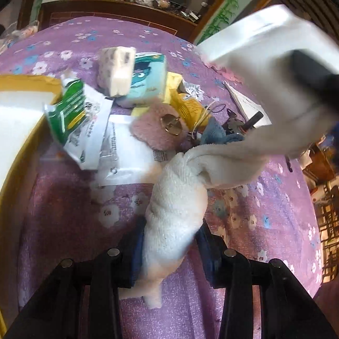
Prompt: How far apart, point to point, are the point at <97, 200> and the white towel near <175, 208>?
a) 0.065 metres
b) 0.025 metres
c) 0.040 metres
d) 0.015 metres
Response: a

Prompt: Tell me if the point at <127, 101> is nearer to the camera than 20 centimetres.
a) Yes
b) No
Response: a

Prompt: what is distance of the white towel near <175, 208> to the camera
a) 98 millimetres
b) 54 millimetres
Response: a

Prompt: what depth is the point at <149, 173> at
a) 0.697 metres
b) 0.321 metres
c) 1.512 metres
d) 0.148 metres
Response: d

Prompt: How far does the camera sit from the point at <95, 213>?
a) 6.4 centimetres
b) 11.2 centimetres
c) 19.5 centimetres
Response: b

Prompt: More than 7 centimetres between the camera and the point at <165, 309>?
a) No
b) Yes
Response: b

